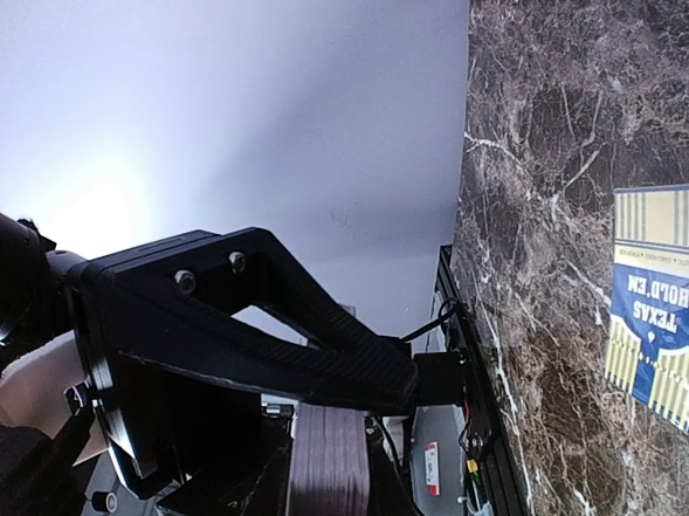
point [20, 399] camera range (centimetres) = 8.8
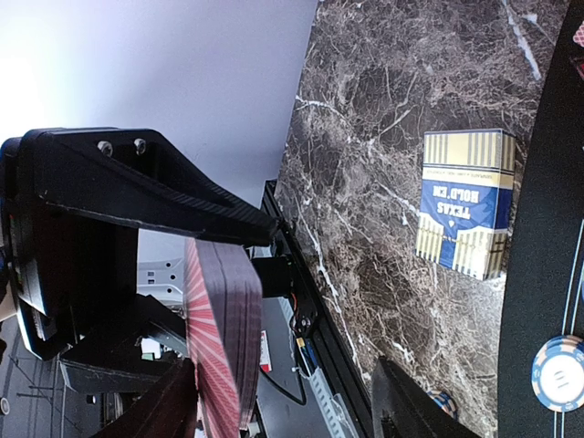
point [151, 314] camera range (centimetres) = 14.6
